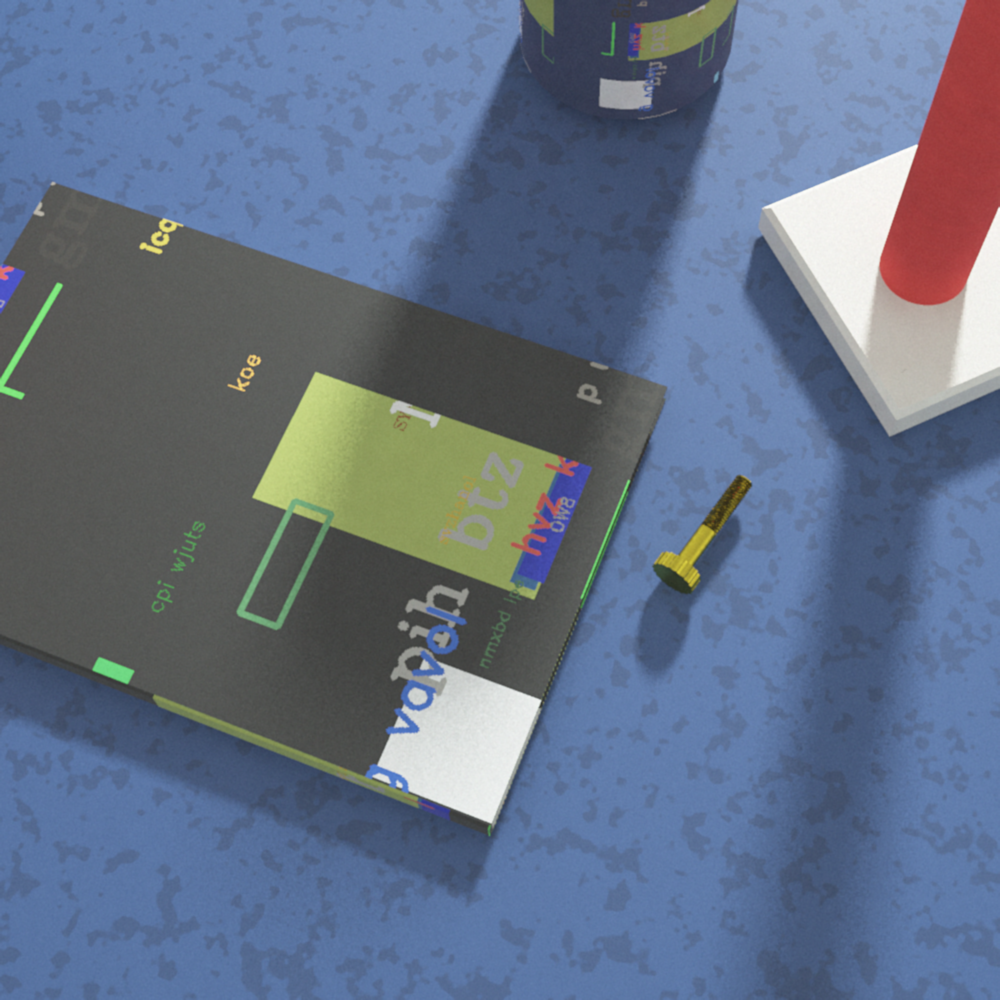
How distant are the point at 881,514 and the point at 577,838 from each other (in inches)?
5.43

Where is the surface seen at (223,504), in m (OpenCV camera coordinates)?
(-0.085, 0.001, 0.502)

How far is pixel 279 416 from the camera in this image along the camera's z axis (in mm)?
514

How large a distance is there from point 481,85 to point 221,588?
207 millimetres

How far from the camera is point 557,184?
1.832 feet

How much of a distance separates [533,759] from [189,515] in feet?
0.421

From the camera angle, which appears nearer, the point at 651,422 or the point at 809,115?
the point at 651,422

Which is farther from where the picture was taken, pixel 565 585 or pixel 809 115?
pixel 809 115

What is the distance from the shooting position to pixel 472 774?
0.465 meters

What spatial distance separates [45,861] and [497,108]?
291 mm

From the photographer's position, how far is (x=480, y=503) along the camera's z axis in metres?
0.500

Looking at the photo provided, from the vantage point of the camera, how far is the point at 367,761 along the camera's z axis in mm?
467

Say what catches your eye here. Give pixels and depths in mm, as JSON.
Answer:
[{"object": "bolt", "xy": [684, 562], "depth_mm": 484}]

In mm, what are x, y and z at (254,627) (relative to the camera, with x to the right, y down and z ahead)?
(-73, 38, 485)

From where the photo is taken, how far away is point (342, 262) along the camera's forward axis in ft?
1.797

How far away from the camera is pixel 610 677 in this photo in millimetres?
485

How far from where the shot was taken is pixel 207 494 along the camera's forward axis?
1.651ft

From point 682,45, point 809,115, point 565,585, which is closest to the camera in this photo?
point 565,585
